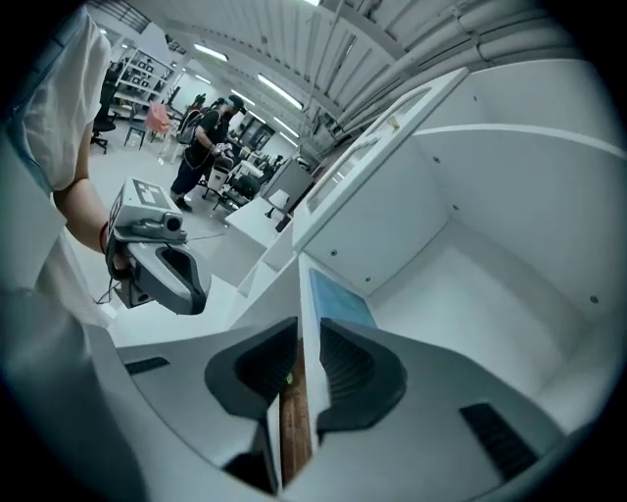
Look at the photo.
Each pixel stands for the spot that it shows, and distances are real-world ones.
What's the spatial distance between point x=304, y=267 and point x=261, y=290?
0.318 meters
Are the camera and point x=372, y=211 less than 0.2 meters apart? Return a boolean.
false
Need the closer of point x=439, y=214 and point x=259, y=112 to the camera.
point x=439, y=214
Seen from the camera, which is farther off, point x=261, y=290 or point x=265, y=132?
point x=265, y=132
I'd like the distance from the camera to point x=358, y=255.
0.318 meters
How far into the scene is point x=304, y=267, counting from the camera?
0.252 meters
